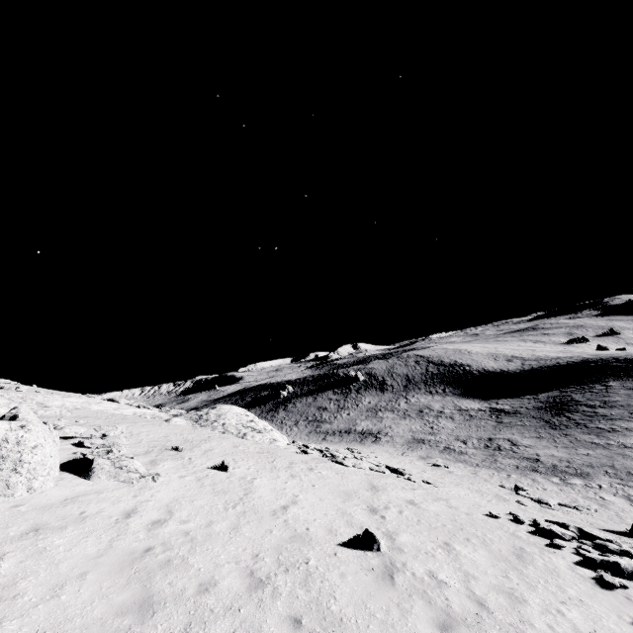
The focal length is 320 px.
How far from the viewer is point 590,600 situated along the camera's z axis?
7.70 metres

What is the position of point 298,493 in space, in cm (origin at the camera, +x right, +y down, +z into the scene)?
(-74, 717, 1285)

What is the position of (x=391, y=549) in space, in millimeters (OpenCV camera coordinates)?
(2142, 6681, 9078)

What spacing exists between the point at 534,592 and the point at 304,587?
5.72 metres

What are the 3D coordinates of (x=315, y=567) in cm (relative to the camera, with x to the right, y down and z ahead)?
(-4, 616, 778)

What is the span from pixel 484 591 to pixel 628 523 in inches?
667

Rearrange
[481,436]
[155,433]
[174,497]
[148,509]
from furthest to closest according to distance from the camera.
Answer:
[481,436]
[155,433]
[174,497]
[148,509]

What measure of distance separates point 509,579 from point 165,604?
8.34m

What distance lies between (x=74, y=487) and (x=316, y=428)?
58028 millimetres

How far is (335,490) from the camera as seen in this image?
13.8m

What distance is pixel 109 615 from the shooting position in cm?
573

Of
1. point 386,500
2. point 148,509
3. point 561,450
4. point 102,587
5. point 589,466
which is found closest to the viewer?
point 102,587

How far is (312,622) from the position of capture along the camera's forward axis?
607cm

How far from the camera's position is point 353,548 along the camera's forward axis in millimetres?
8891

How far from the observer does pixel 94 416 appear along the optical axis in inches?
846

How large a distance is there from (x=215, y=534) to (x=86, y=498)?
448 cm

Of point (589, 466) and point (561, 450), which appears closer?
point (589, 466)

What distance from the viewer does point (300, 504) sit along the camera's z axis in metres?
11.6

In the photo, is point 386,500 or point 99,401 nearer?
point 386,500

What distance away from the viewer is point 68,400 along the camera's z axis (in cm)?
2572

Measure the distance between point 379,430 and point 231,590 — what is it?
52389mm

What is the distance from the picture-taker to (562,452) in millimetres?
31859

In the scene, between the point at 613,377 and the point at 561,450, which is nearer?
the point at 561,450
